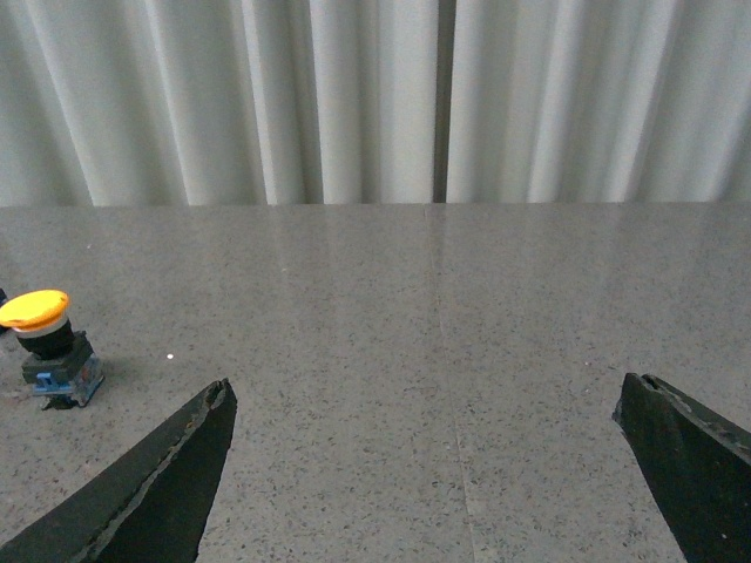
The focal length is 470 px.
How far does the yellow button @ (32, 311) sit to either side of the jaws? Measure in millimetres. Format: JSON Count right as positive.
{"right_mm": -222}
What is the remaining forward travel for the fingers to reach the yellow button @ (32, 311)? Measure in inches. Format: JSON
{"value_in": 6.5}
